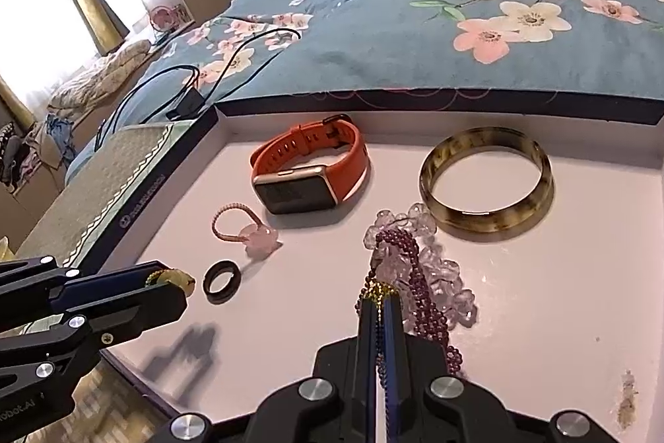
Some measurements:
1. Ignore everything else; how wide is the orange watch at pixel (315, 186) (centimeters)? Round it. Tell me briefly.
My estimate is 6cm.
2. How far apart are the tray at pixel (591, 300) and the pink charm at pixel (261, 241) in real space, point to point (centimeters)? Round it. Tell me briefly.
About 16cm, straight-line.
3. which one closer to camera, the pink charm at pixel (261, 241) or the tray at pixel (591, 300)? Tell me briefly.
The tray, by the look of it.
